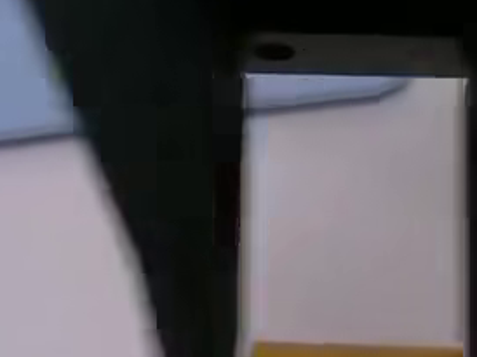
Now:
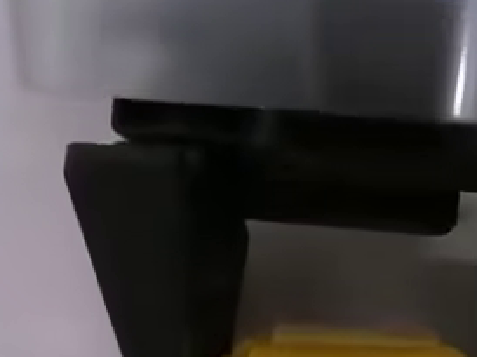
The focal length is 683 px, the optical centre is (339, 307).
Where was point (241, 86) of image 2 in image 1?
moved
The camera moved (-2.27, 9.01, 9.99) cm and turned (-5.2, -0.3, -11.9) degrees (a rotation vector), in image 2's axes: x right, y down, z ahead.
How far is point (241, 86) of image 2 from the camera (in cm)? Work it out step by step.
Same point in image 1: it moved, so can't triangulate
Depth ≈ 7.3 cm
